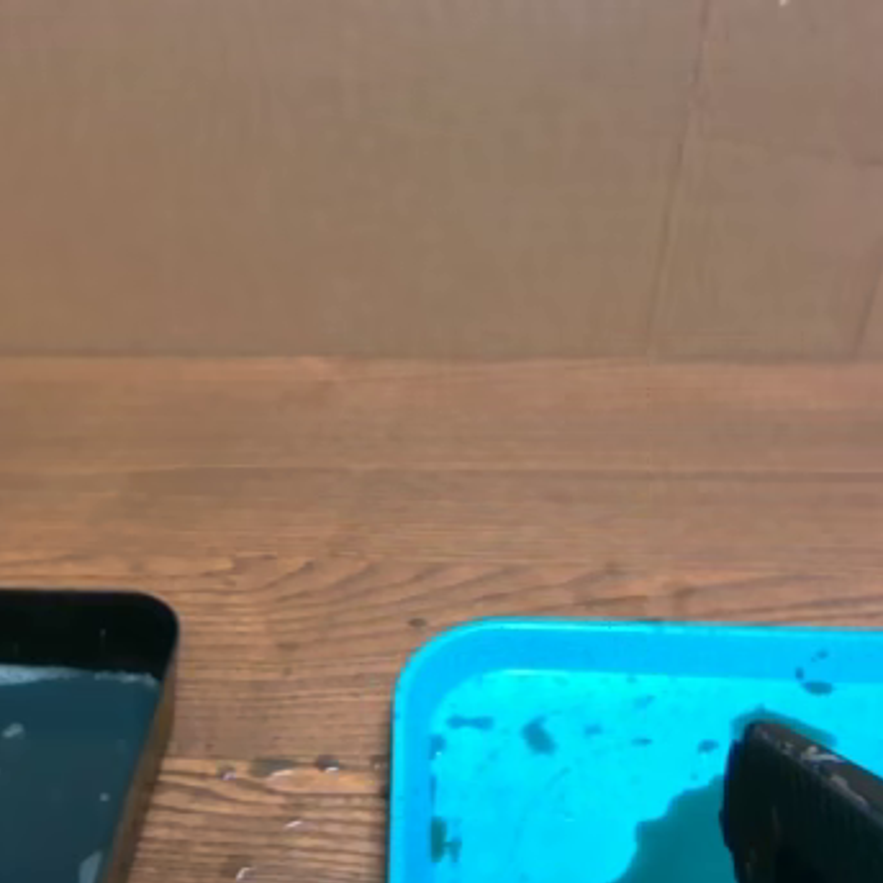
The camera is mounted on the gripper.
How distant is the blue tray located at (565, 720) from the gripper fingertips? (Unit: mm) Roughly is fine. Answer: 238 mm.
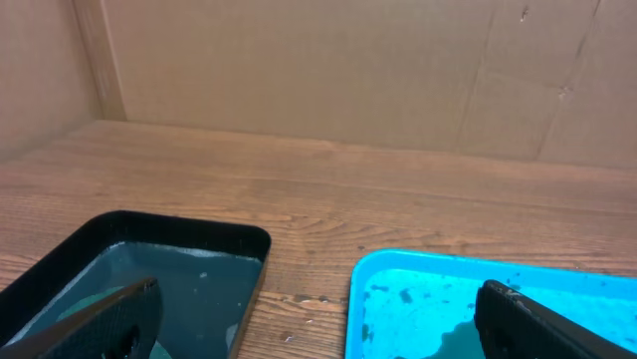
How distant is the blue tray located at (414, 287) from the gripper fingertips? (Unit: mm) Roughly is fine. Answer: 244 mm.
